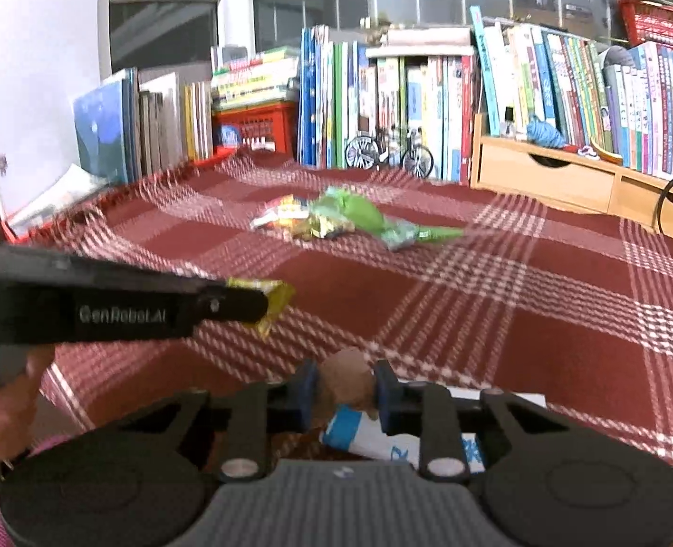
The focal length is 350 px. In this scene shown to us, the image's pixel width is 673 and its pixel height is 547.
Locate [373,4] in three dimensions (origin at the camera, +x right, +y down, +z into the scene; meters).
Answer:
(0.094, -0.728, 0.751)

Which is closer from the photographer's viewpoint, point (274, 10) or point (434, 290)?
point (434, 290)

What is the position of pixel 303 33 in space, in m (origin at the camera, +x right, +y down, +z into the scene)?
(-0.066, -0.469, 0.578)

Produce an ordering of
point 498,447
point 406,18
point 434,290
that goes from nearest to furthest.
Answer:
point 498,447 → point 434,290 → point 406,18

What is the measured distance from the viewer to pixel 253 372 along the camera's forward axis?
0.693 feet

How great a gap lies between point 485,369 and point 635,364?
0.123 m

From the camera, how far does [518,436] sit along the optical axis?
0.200 ft

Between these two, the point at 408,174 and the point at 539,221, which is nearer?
the point at 539,221

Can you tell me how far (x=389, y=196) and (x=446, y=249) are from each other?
180mm

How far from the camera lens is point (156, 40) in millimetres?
721

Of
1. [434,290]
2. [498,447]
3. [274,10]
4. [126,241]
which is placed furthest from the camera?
[274,10]

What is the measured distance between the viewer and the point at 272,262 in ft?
1.087

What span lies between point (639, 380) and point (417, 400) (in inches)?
7.98

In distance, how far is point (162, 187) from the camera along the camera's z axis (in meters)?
0.551

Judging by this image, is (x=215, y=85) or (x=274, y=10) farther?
(x=274, y=10)

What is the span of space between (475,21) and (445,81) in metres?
0.133

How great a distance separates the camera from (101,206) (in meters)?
0.464

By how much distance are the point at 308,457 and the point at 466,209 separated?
389mm

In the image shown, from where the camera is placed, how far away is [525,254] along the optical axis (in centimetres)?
32.6

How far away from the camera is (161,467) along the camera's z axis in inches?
2.03

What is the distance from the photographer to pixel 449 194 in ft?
1.646

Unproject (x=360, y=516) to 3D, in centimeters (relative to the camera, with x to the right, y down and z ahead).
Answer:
(0.3, 3.7, 4.4)

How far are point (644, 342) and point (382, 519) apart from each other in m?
0.281
